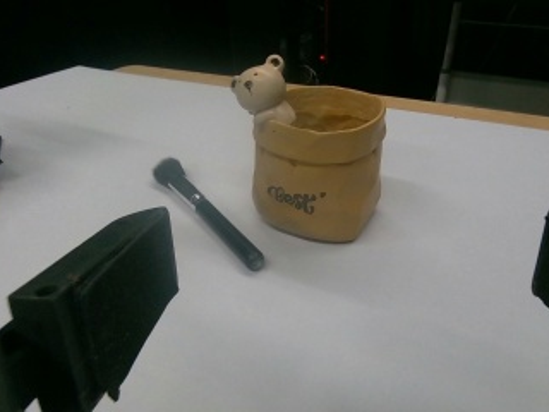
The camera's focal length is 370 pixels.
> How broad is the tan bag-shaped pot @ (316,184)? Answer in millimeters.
~73 mm
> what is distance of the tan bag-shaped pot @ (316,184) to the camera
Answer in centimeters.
~20.8 cm
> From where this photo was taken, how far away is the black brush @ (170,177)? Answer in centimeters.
~28.6 cm
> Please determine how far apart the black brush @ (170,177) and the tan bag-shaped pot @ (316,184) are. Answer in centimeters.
~13.8 cm
